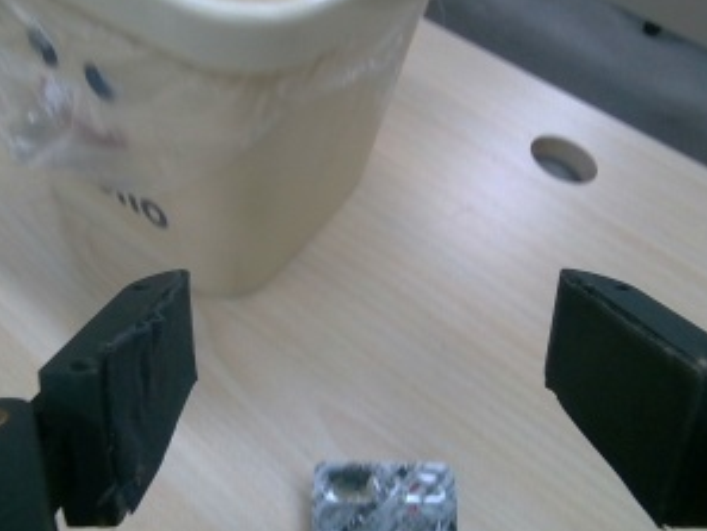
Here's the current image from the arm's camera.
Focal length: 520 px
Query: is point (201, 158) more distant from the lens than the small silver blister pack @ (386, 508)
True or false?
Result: false
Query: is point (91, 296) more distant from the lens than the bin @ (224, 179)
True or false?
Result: true
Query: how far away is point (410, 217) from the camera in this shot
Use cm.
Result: 31.0
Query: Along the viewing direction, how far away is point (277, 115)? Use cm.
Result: 16.1
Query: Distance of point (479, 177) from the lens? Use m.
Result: 0.344
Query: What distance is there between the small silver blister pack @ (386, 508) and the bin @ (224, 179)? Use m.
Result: 0.136
